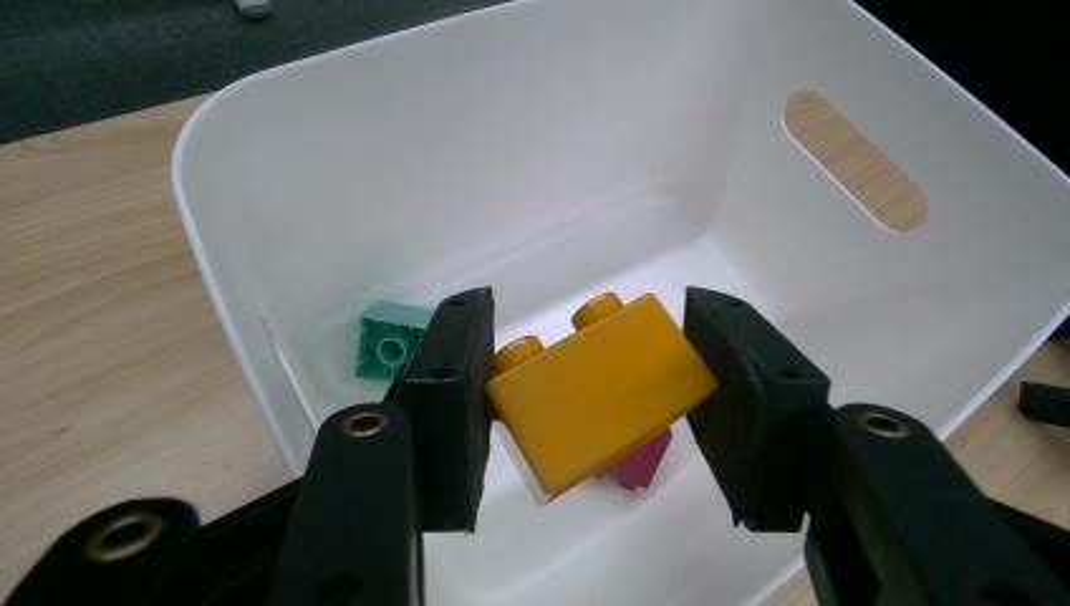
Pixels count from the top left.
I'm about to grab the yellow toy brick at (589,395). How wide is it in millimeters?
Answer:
20 millimeters
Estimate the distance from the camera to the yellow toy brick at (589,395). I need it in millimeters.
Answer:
89 millimeters
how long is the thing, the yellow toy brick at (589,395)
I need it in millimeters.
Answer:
33 millimeters
